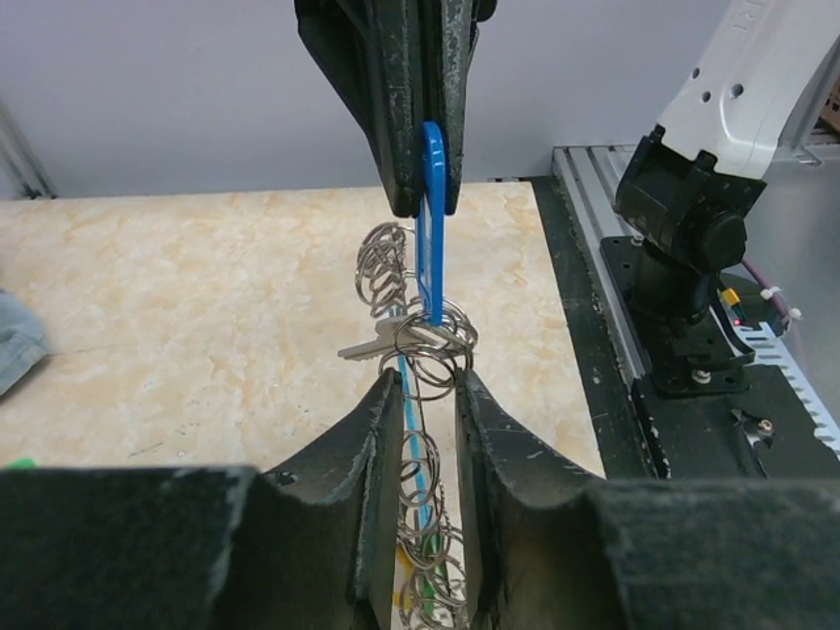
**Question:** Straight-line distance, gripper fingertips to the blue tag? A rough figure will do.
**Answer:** ~6 centimeters.

